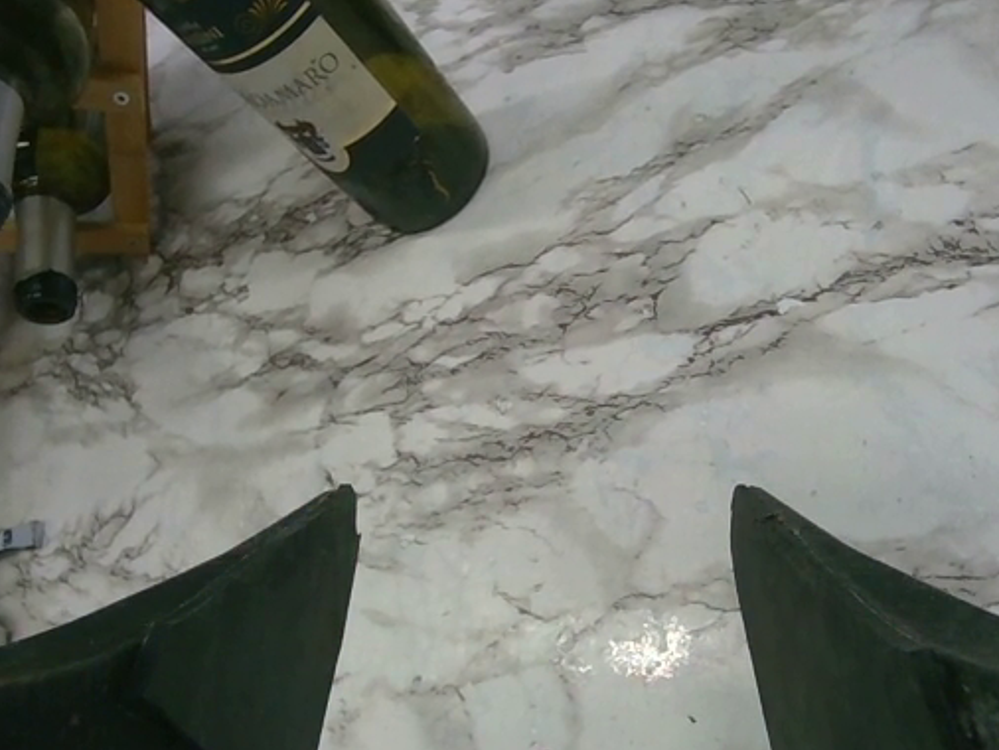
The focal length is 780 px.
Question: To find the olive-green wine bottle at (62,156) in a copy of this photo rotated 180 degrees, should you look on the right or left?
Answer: right

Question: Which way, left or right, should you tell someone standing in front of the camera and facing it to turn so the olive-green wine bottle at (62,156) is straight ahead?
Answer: right

